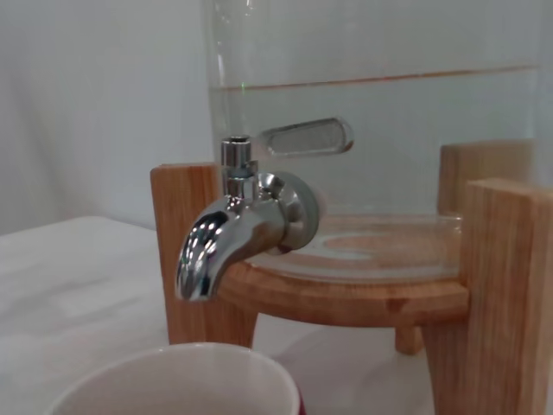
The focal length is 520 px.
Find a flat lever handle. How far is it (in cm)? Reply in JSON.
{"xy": [307, 137], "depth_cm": 16.1}
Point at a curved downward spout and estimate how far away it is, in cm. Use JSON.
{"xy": [207, 256], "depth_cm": 17.7}
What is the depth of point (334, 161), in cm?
20.0
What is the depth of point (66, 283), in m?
0.514
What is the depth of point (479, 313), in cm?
19.3
